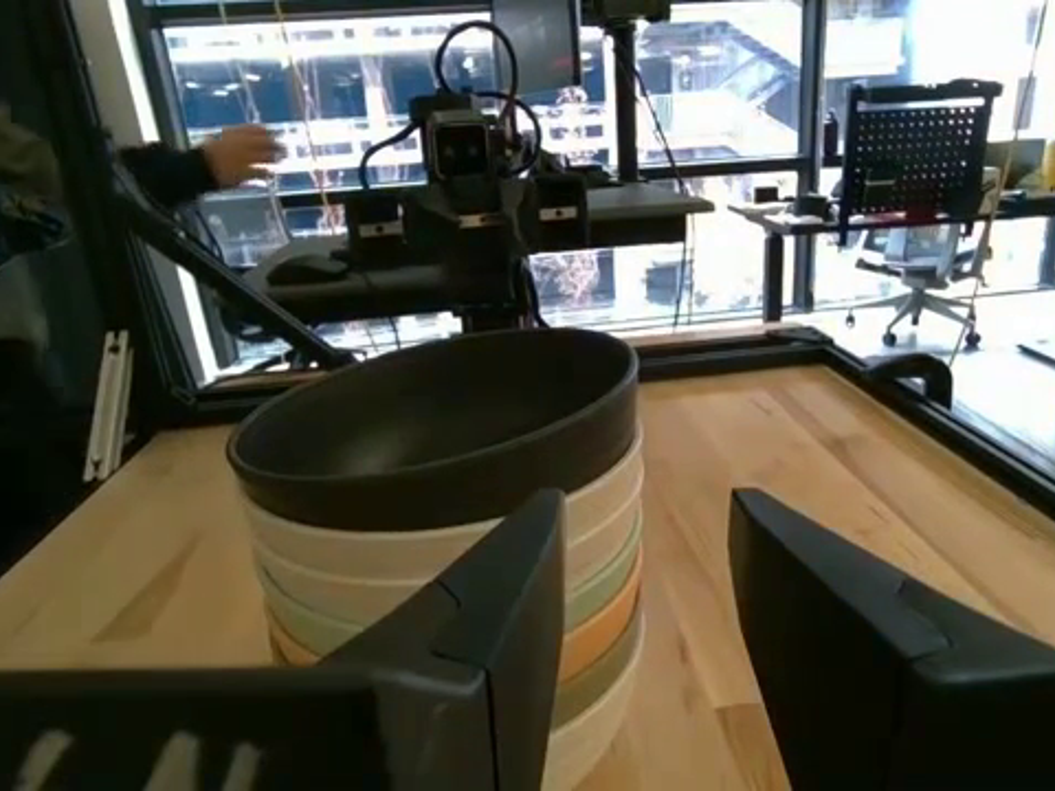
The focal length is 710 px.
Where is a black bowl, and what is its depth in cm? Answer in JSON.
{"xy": [420, 440], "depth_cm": 32.7}
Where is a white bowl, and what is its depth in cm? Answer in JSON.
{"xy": [409, 556], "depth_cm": 21.2}
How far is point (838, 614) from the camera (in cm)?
6.9
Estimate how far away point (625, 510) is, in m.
0.257
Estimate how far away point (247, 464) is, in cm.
24.7
